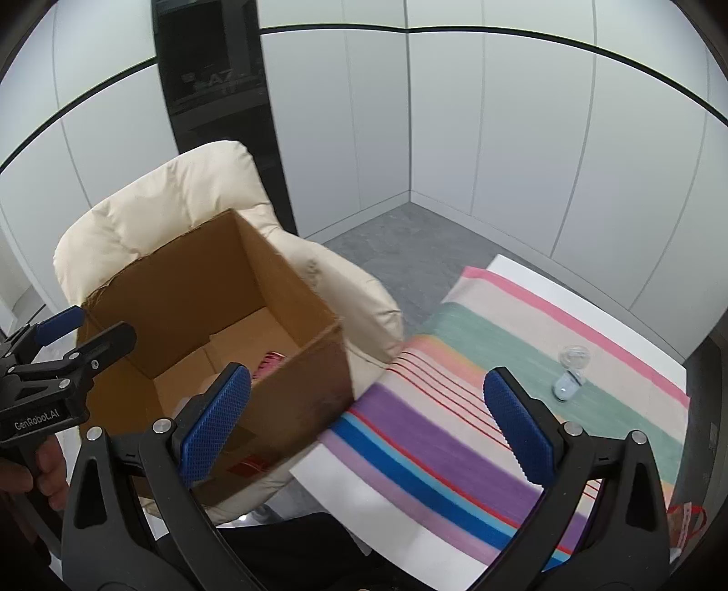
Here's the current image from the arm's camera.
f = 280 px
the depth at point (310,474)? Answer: 27.7 centimeters
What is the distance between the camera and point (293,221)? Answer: 121.3 centimeters
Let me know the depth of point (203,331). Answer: 44.2 centimeters
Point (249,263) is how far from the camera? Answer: 44.6 centimeters
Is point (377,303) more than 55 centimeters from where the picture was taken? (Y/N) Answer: N
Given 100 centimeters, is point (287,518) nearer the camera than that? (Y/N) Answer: Y
